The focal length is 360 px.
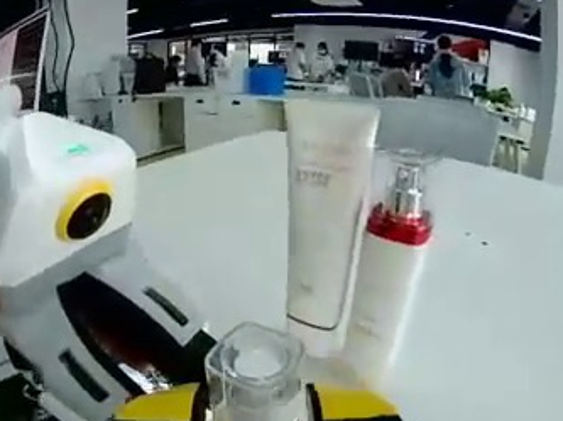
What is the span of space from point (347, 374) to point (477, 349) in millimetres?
127

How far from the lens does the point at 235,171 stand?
0.737m

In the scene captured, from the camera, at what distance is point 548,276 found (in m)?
0.367

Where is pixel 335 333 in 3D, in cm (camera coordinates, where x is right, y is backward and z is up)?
(4.1, -25.0, -9.1)

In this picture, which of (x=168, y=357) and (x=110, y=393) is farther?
(x=168, y=357)

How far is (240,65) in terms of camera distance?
2877mm

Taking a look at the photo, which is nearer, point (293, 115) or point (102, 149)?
point (102, 149)

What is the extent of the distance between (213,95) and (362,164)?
2.860m

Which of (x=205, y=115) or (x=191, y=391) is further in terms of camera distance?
(x=205, y=115)

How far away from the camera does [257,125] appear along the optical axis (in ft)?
8.986

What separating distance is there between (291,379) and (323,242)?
0.123 meters

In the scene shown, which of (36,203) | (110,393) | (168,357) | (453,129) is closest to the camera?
(36,203)

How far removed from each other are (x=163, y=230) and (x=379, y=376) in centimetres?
34.6

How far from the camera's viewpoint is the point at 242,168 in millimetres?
759

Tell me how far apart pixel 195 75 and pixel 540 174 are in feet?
12.521

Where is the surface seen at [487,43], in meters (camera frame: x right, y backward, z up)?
(3.387, -4.619, 2.740)

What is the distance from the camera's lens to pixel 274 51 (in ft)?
17.513

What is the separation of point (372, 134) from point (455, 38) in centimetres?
605.9

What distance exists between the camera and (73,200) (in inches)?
4.23

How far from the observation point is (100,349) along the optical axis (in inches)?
5.31

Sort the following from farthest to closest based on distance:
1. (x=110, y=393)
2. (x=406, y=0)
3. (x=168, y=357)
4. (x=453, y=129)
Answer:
(x=406, y=0)
(x=453, y=129)
(x=168, y=357)
(x=110, y=393)

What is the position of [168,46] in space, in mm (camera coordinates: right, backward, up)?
(-1837, -5268, 2759)

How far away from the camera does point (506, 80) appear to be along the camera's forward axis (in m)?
4.593
